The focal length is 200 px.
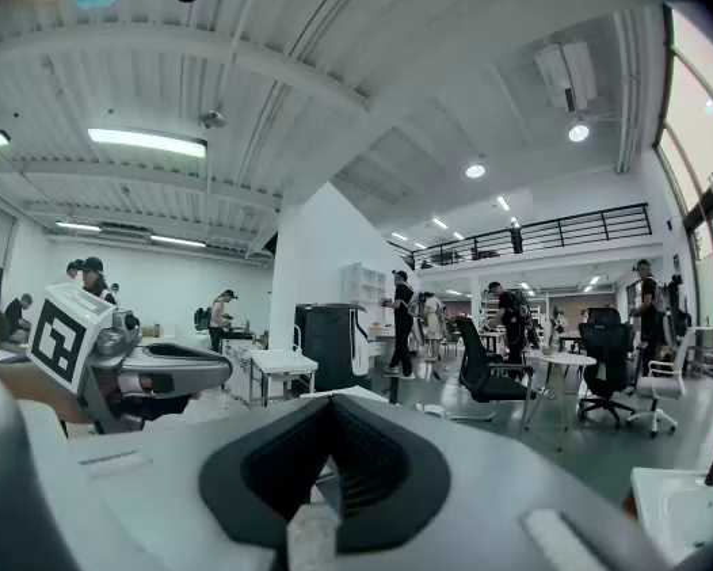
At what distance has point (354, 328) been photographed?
87.92 inches

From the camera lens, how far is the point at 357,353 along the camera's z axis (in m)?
2.21

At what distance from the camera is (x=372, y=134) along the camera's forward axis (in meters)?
1.43

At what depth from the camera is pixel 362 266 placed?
11.830ft

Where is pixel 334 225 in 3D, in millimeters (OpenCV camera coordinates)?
(-395, -1085, 3648)

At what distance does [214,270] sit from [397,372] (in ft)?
15.49

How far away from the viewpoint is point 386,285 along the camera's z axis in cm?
440.2

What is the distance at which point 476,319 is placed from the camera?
5.46m

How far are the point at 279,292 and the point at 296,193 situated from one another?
123.2cm

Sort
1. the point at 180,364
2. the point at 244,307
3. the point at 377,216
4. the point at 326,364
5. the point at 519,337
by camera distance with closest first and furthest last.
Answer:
the point at 180,364 → the point at 326,364 → the point at 519,337 → the point at 244,307 → the point at 377,216

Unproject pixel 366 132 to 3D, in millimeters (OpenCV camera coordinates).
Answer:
(101, -1190, 1412)

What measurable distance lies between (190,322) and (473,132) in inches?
325.73

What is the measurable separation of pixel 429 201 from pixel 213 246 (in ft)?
22.36

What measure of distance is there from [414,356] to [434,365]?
860 millimetres

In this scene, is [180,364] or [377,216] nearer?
[180,364]

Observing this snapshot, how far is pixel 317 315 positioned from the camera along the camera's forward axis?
220.4 centimetres

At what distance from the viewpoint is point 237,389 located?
2.04m

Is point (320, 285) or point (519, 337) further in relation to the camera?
point (320, 285)

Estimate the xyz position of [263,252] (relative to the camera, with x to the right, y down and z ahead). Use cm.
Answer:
(-214.0, -77.7, 446.0)

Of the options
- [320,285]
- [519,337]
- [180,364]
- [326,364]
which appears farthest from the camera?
[320,285]

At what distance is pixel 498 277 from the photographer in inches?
208.74

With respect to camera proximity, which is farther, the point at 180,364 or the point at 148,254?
the point at 148,254

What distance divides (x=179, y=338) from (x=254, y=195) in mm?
3994
